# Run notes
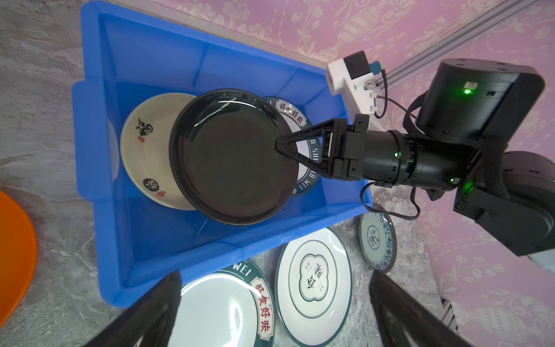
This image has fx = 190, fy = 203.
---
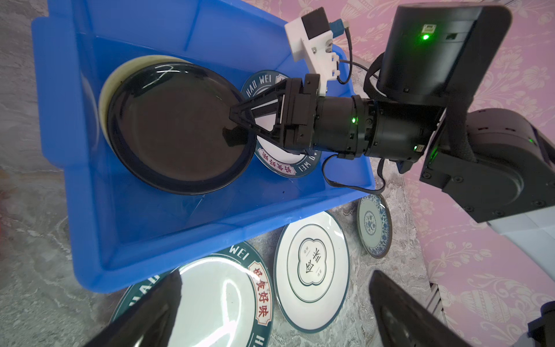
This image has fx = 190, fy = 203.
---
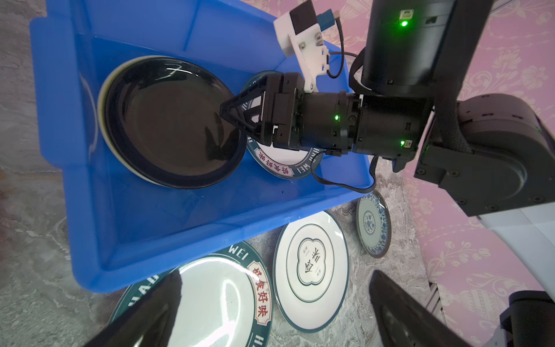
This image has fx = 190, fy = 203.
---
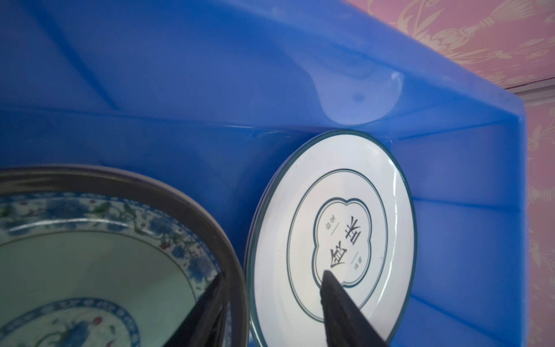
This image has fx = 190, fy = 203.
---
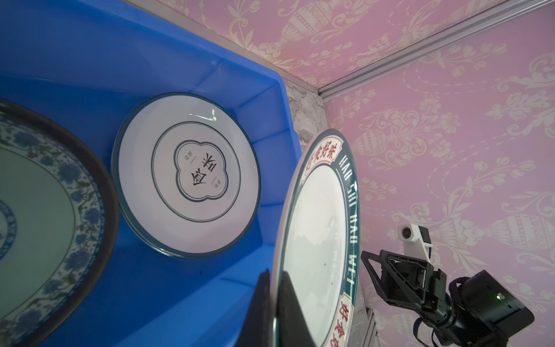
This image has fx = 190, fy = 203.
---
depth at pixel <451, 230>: 0.538 m
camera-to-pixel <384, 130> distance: 0.613 m
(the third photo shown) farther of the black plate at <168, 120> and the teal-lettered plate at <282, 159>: the teal-lettered plate
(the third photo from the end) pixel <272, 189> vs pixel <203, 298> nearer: pixel <203, 298>
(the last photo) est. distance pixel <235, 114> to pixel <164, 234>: 0.199 m
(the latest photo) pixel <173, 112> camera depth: 0.217 m
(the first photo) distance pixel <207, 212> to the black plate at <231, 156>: 0.069 m
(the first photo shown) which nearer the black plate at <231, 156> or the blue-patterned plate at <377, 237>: the black plate
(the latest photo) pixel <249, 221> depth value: 0.266 m
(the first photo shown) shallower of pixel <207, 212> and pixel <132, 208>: pixel <207, 212>
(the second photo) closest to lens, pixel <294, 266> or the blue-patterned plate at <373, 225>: pixel <294, 266>
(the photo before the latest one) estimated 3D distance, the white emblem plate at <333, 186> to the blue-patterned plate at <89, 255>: 0.146 m
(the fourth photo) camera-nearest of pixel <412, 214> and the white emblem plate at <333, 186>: the white emblem plate at <333, 186>
